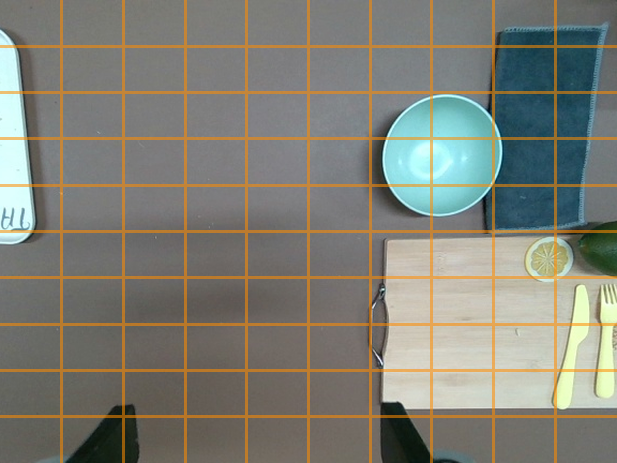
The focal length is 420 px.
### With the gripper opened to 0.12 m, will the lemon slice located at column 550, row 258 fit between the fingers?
Yes

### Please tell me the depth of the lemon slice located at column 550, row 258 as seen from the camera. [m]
0.519

